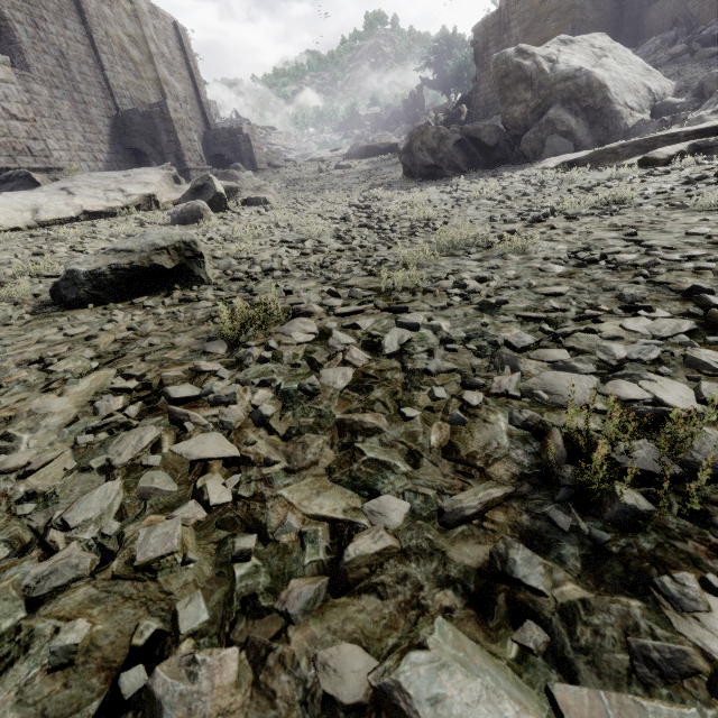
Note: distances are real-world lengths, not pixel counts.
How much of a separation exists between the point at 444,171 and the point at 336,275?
1153cm

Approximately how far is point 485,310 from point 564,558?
4.70 feet

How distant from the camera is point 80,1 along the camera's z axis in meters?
16.9

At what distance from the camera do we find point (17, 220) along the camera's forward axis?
21.8 feet

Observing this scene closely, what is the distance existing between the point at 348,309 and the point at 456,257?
56.9 inches

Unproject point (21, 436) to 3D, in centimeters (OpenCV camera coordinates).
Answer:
(-128, 30, 137)

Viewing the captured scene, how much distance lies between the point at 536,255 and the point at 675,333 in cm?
154

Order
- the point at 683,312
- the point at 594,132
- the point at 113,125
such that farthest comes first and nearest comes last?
1. the point at 113,125
2. the point at 594,132
3. the point at 683,312

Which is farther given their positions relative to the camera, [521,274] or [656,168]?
[656,168]

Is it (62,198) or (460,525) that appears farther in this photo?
(62,198)

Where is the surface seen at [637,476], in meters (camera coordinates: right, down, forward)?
(0.68, 0.29, 0.88)

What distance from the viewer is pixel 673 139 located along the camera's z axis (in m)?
7.19

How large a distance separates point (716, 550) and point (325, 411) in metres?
1.05

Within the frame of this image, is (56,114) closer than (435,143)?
No

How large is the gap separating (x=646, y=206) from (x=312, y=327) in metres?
3.93

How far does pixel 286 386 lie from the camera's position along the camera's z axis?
1.51m

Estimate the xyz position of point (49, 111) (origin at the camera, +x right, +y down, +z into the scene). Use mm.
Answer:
(-13203, -10567, 15336)

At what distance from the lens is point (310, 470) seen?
3.49ft

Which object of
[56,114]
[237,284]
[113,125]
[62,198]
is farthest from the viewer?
[113,125]

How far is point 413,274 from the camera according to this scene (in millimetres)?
2426

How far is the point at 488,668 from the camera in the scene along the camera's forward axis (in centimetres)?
58

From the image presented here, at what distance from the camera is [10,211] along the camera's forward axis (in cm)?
685

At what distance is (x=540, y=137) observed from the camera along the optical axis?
1129 cm
